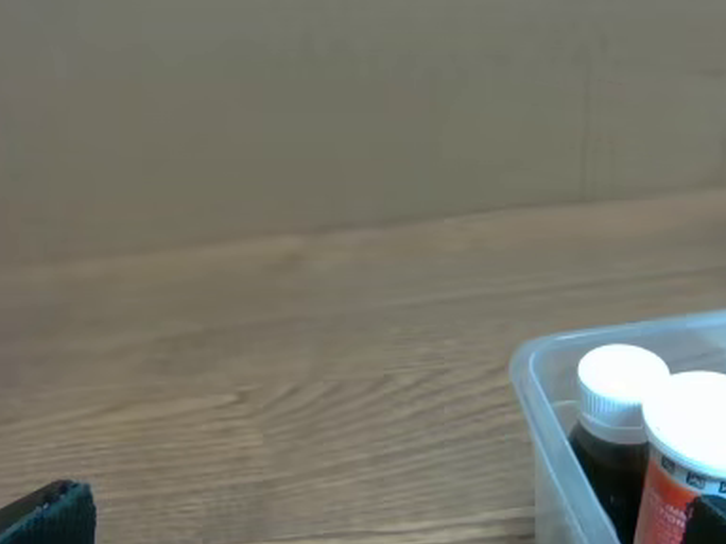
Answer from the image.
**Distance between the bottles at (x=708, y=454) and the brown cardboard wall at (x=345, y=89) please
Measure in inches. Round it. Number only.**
20

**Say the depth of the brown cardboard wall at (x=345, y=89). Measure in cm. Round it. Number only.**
58

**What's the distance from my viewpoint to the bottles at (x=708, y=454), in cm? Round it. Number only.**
14

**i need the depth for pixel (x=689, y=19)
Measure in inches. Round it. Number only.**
22

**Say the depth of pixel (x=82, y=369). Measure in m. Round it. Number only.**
0.45

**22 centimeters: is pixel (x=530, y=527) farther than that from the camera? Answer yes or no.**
yes

